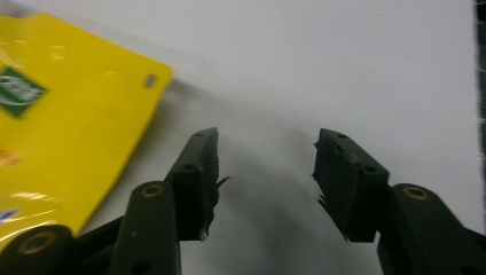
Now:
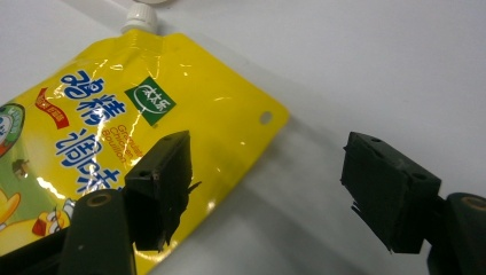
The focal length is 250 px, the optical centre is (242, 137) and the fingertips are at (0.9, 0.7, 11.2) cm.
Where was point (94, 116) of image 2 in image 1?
out of view
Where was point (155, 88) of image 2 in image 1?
[22, 78]
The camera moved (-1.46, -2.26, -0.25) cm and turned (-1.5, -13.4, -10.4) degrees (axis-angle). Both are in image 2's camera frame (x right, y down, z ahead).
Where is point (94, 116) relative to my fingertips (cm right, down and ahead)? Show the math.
In image 1: out of view, so can't triangulate
Estimated depth ≈ 14.2 cm
Right of the camera = (x - centre x) · depth / focal length = (94 - 242) · 14.2 / 250 = -8.4 cm
Down from the camera = (y - centre y) · depth / focal length = (116 - 137) · 14.2 / 250 = -1.2 cm
From the fingertips = (right, down, depth) - fingertips = (-8.4, -1.2, 14.2) - (0.9, 0.7, 11.2) = (-9.3, -1.9, 3.0) cm
If I closed now, would that point be between the fingertips? no
